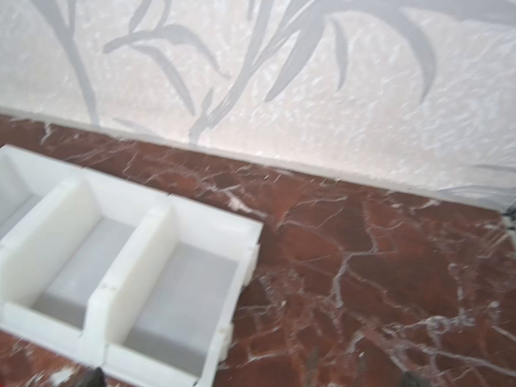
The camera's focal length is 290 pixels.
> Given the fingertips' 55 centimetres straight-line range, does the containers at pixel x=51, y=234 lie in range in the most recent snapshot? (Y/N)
Y
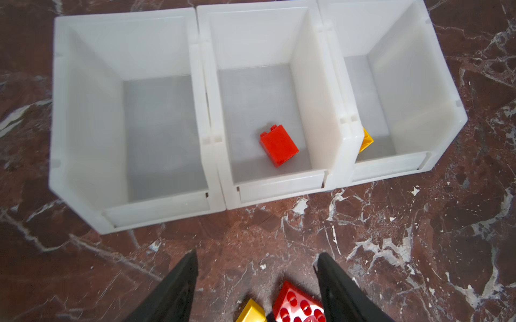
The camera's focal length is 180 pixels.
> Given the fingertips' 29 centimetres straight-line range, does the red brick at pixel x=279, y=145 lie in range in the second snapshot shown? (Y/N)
Y
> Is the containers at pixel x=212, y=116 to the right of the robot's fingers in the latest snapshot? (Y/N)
N
